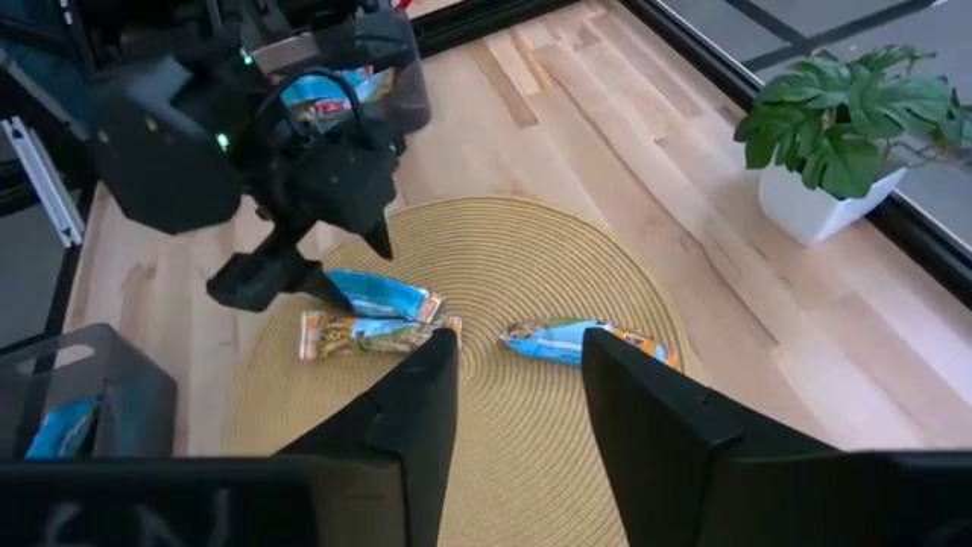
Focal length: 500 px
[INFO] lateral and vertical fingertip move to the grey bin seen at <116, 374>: Left 285 millimetres, then down 147 millimetres.
